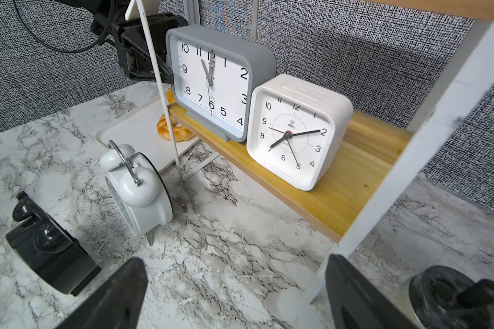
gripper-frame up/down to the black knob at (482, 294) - down 3.8 inches
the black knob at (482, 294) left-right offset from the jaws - right 8.1 inches
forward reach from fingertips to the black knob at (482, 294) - 2.0 inches
